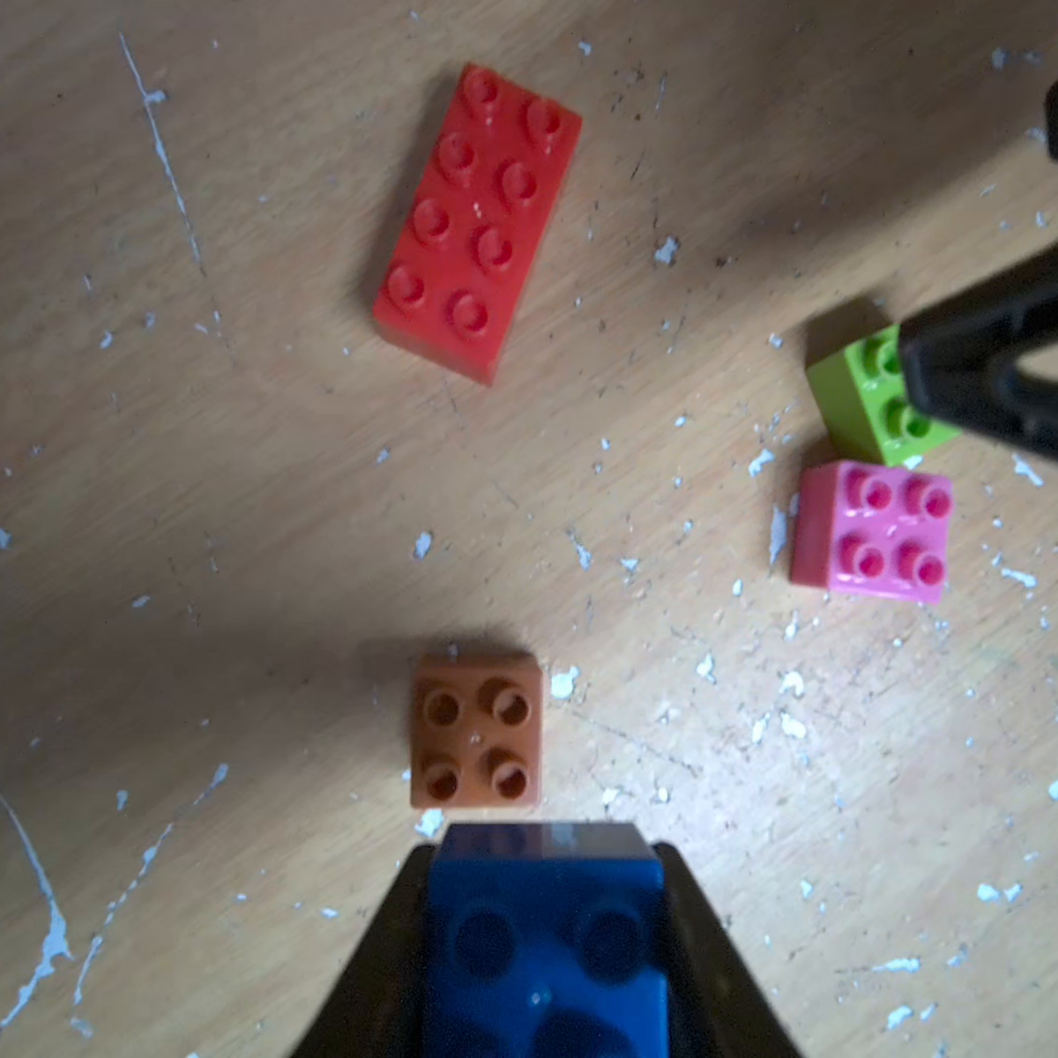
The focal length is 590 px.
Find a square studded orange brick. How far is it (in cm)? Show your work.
Location: (473, 696)
Endpoints: (411, 731), (540, 731)
Apparent span = 540 - 411 = 129 px
True span ≈ 3.2 cm
Depth = focal length · true span / apparent span = 590 · 3.2 / 129 = 14.6 cm
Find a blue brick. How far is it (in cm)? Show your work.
Location: (544, 897)
Endpoints: (425, 940), (656, 940)
Apparent span = 656 - 425 = 231 px
True span ≈ 2.9 cm
Depth = focal length · true span / apparent span = 590 · 2.9 / 231 = 7.4 cm
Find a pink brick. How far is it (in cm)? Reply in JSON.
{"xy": [874, 516], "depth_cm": 15.4}
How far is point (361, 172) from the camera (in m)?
0.160
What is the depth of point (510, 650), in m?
0.164
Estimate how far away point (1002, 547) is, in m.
0.179
